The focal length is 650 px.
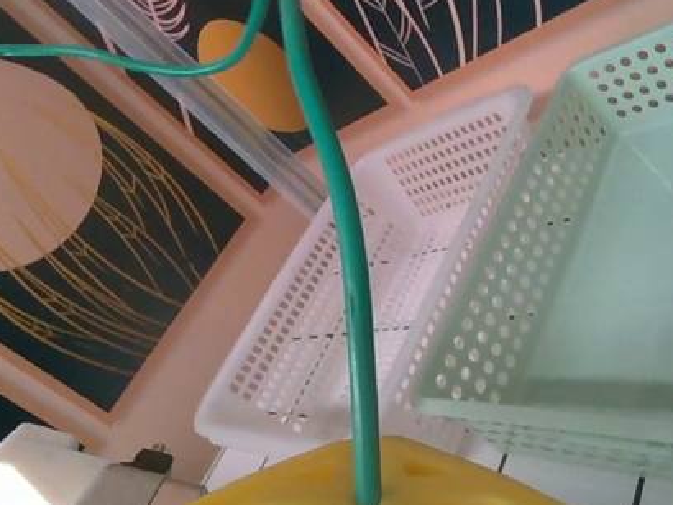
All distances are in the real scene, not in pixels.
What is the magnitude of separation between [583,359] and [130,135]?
2.056ft

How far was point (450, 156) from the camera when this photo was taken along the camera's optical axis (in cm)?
63.7

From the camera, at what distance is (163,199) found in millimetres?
844

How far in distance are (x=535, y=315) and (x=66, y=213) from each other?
1.843 feet

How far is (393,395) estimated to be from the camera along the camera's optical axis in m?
0.395

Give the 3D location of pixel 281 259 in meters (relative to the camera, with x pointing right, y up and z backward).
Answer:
(-0.077, -0.010, -0.927)

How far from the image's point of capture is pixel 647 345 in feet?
1.321

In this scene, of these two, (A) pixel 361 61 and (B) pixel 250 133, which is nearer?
(A) pixel 361 61

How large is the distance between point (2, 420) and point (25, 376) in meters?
0.050

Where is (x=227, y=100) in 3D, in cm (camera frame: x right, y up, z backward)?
(-14.8, 20.7, -88.4)

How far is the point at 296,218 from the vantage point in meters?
0.950

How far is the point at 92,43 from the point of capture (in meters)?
0.821

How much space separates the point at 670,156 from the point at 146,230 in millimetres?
601

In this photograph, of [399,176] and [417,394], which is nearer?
[417,394]

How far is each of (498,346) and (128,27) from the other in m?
0.635

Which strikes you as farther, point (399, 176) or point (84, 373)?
point (84, 373)

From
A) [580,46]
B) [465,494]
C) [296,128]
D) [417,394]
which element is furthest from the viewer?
[296,128]

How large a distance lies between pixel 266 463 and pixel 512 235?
1.154 ft

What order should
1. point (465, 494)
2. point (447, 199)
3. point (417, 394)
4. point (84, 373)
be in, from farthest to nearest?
point (84, 373) > point (447, 199) > point (417, 394) > point (465, 494)

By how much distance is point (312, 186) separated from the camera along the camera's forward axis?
94.4cm

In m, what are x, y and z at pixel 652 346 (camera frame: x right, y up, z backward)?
(0.197, -0.059, -0.399)

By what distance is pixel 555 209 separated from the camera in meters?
0.506

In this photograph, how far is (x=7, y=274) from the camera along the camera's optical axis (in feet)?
2.395
